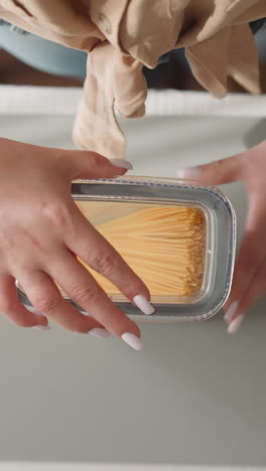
[request] Judging by the image, how wide do you think the plastic food container at <164, 243> is?
Options: 26.9 cm | 56.6 cm | 12.8 cm | 6.1 cm
[reply] 12.8 cm
[request] Where along the depth axis is the plastic food container at <164, 243>, counting from the camera?
Options: 22.8 cm | 92.4 cm | 57.9 cm | 36.3 cm
[reply] 57.9 cm
